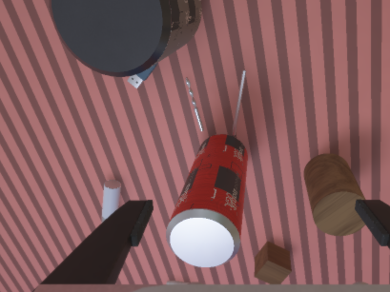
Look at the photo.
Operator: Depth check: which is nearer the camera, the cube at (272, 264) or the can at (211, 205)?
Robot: The can
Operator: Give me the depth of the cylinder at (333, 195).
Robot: 10.0 inches
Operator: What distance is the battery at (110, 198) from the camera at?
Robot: 14.5 inches
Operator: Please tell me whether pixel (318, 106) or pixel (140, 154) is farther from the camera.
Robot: Pixel (140, 154)
